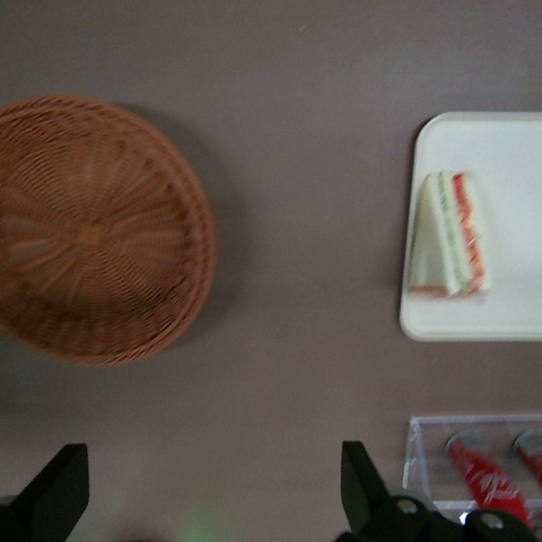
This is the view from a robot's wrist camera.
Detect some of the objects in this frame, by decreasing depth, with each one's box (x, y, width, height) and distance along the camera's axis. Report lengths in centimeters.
1. red soda bottle: [446, 431, 84, 94], 56.8 cm
2. sandwich: [408, 172, 82, 125], 44.3 cm

